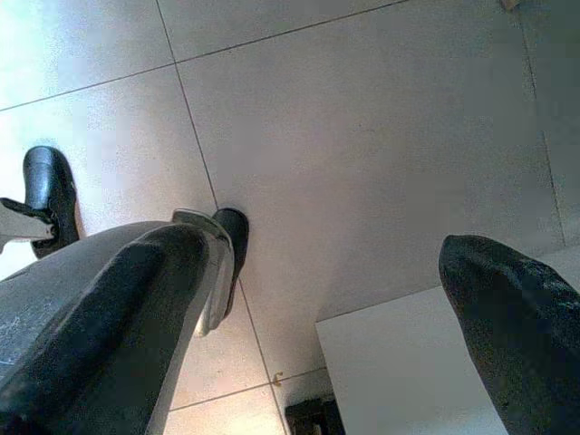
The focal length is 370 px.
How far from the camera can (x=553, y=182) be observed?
0.606 meters

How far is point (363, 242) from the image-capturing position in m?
0.598

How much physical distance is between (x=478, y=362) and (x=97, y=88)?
0.609 meters

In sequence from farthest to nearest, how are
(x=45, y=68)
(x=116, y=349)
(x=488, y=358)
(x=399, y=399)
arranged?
(x=45, y=68) > (x=399, y=399) > (x=488, y=358) > (x=116, y=349)

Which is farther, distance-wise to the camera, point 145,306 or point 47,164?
point 47,164

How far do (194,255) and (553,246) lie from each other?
2.306ft

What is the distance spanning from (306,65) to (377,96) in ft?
0.388

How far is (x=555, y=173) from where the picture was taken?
604 millimetres

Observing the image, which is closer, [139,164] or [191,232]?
[191,232]

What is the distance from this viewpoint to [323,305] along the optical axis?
1.998ft

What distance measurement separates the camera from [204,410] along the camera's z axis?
63.1 centimetres

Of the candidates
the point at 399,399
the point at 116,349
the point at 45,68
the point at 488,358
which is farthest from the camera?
the point at 45,68

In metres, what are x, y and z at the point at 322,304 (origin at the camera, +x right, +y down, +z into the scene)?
(0.053, 0.152, 0.609)

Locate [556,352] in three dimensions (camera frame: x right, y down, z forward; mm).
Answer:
(43, 23, 59)

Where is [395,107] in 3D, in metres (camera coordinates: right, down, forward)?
(0.164, -0.165, 0.570)

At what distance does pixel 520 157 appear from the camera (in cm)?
59.6

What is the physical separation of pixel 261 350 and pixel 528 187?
521 millimetres

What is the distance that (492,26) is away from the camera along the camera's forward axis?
0.566 meters

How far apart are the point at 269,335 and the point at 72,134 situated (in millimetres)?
441

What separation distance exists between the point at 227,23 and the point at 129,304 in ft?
1.869

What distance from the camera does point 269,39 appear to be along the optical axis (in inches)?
21.57

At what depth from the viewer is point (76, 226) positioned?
56.4 centimetres

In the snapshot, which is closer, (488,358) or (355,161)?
(488,358)
